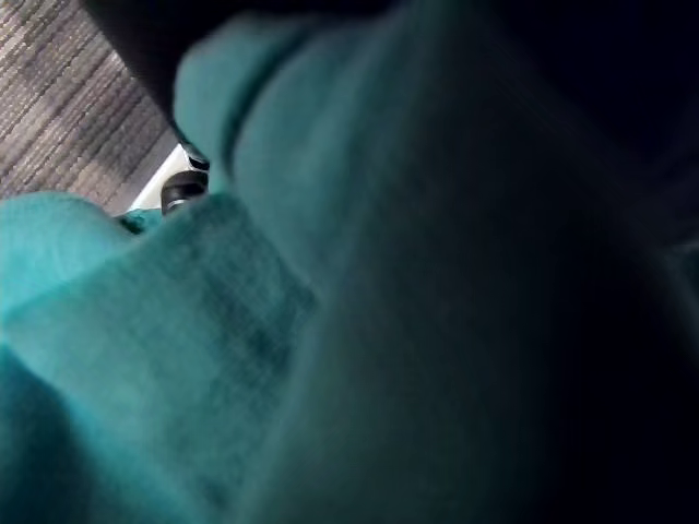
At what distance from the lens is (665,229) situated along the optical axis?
0.209ft

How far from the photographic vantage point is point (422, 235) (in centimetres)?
7.1

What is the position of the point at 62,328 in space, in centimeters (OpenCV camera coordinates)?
(-6.3, 1.2, 7.0)

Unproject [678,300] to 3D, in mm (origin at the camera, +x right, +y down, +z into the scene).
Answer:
(57, 5, 58)

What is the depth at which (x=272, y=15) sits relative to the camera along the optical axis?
0.068 m

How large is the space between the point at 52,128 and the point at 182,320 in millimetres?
610

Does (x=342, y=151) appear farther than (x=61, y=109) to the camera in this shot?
No

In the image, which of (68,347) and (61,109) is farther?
(61,109)

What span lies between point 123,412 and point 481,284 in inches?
2.71

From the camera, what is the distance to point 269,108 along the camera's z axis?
69mm

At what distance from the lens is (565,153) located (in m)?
0.061

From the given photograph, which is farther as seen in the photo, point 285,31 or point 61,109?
point 61,109

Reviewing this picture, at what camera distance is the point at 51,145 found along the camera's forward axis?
47.3cm

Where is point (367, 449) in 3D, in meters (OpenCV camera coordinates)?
(0.001, 0.028, 0.052)

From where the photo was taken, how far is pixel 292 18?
0.221 feet

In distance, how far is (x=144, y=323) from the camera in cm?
6.7

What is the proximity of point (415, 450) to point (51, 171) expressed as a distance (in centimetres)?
64.8

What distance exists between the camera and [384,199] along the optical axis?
7.1cm

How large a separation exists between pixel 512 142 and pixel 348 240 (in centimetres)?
3.5

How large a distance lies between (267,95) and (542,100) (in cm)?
6.1
